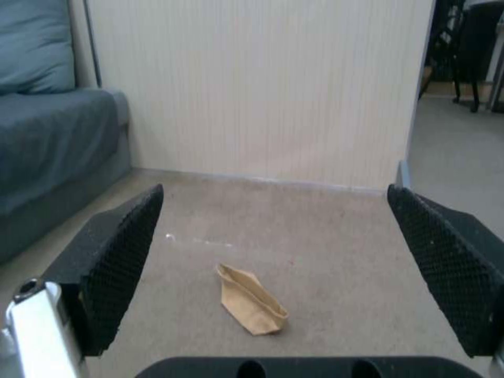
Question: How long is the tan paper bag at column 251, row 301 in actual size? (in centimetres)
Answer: Looks like 21.0 centimetres.

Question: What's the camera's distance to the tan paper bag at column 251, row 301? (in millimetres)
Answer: Depth: 589 millimetres.

